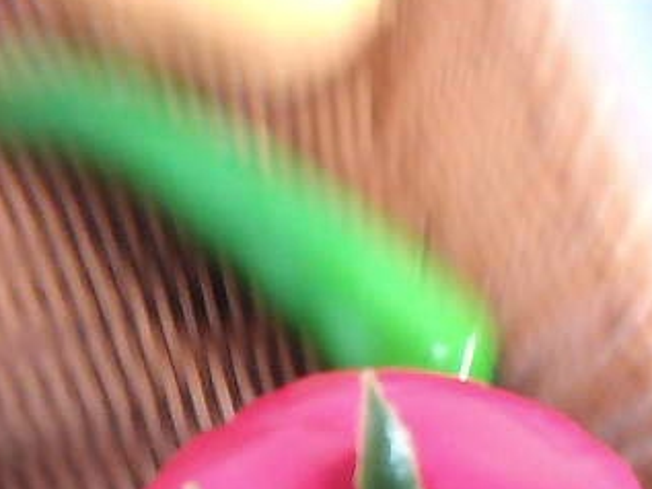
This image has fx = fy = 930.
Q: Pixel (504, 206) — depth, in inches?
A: approx. 7.8 in
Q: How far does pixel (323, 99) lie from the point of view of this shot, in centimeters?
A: approx. 24.2 cm
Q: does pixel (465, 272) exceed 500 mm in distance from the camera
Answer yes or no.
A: no
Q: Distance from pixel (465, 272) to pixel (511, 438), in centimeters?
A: approx. 10.2 cm
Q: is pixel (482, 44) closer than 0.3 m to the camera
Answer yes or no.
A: yes
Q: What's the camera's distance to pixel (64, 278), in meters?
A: approx. 0.230 m
